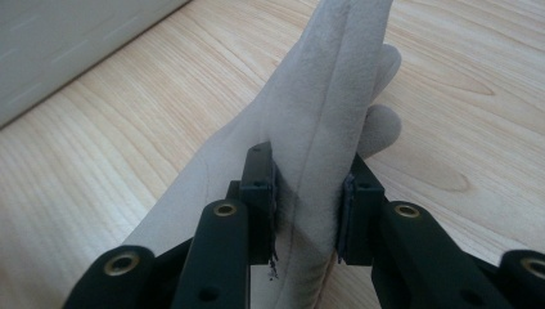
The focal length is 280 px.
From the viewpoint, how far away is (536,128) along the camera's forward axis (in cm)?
15.0

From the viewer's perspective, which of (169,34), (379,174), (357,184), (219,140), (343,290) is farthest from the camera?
(169,34)

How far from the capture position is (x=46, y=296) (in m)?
0.139

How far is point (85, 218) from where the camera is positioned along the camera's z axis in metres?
0.157

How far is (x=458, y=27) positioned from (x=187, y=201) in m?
0.212

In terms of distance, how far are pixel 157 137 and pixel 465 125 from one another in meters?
0.183

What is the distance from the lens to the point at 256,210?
0.251 feet

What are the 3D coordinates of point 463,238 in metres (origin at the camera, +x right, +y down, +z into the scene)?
(0.088, 0.039, 0.128)

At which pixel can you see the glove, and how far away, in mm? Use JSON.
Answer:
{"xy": [334, 83], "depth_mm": 82}

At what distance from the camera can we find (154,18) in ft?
0.748

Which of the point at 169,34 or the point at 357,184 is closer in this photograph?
the point at 357,184

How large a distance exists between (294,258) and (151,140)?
0.128m

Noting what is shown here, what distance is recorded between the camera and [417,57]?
183 mm

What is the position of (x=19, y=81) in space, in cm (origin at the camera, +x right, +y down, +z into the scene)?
(-16.9, -4.8, 18.6)

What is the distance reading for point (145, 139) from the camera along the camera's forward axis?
0.585 feet

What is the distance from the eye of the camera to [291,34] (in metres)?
0.209

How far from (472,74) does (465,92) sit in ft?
0.052

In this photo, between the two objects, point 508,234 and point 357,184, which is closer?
point 357,184
